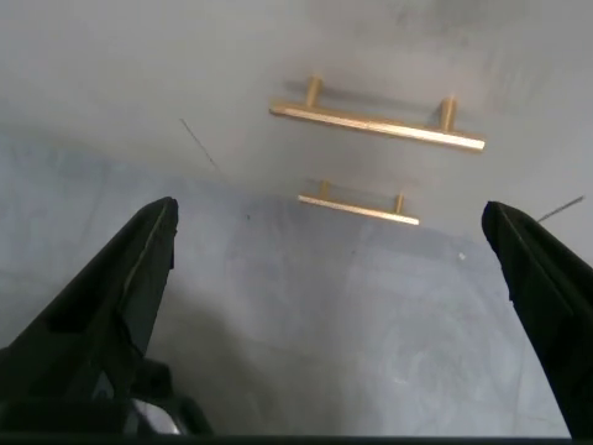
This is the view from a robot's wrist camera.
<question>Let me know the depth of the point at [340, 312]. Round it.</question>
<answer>26 in.</answer>
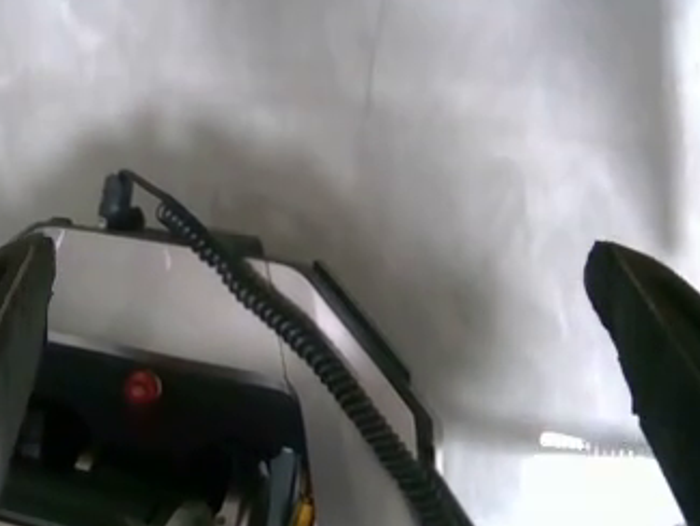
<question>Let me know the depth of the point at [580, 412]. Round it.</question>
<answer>30 in.</answer>
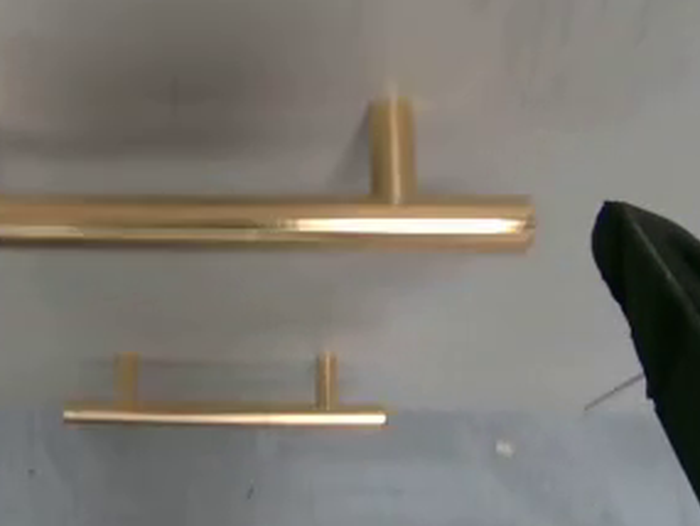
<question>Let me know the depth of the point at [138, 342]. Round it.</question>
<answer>14 in.</answer>
